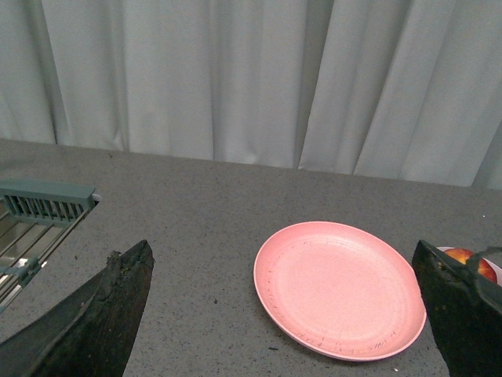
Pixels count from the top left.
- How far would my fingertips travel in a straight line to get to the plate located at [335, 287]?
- It measures 37.1cm.
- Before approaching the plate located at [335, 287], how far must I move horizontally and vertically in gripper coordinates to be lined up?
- Move 10.9cm to the right and 26.6cm down.
